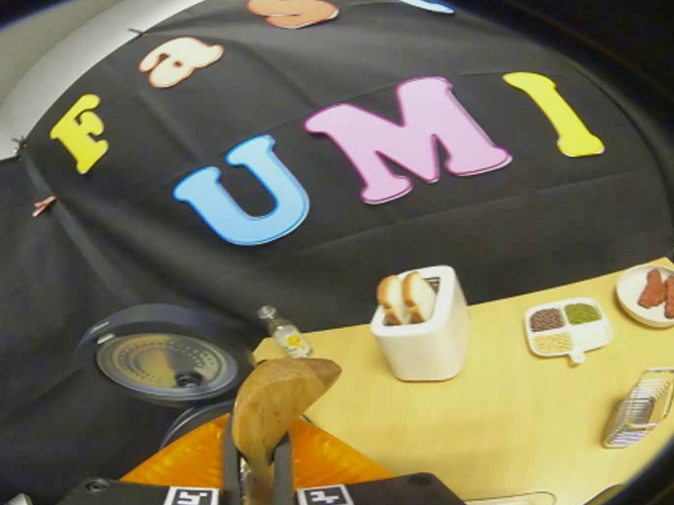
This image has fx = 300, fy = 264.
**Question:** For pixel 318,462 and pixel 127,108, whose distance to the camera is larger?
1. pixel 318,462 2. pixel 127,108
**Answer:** 2

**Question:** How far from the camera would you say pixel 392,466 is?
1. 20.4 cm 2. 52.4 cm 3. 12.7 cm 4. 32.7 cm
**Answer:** 4

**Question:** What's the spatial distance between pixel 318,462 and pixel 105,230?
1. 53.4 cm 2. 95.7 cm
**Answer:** 2

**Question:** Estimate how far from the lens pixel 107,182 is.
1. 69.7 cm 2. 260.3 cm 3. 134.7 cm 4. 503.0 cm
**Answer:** 1

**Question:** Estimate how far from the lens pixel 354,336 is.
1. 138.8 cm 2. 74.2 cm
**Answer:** 2

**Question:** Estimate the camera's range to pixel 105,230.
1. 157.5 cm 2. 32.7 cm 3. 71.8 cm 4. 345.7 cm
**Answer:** 3

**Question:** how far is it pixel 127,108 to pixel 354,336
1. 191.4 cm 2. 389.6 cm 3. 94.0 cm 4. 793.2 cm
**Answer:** 3

